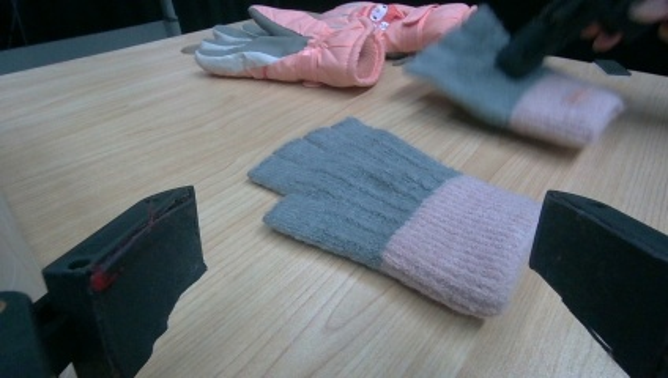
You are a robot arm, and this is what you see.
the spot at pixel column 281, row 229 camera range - 17 centimetres.
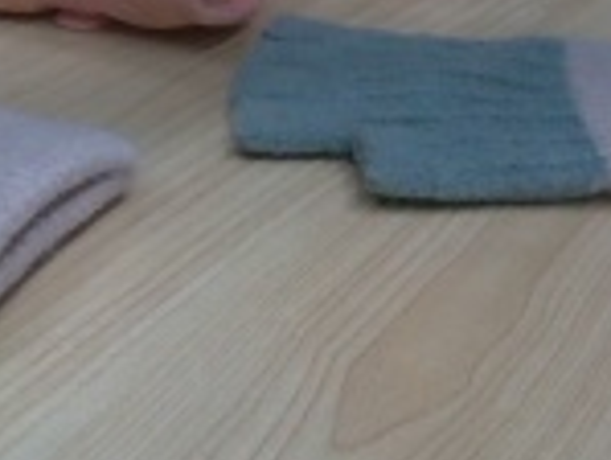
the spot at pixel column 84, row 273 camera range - 20 centimetres.
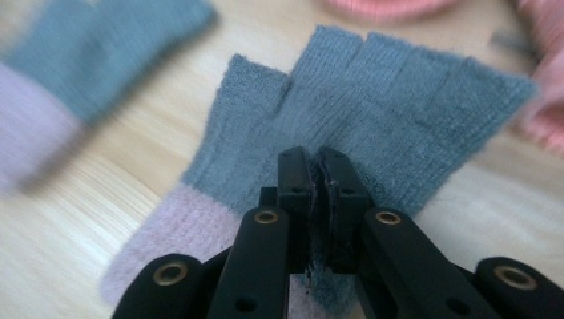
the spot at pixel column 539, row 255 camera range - 12 centimetres.
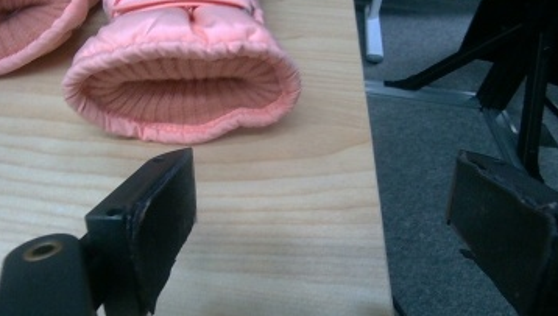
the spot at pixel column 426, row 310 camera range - 72 centimetres.
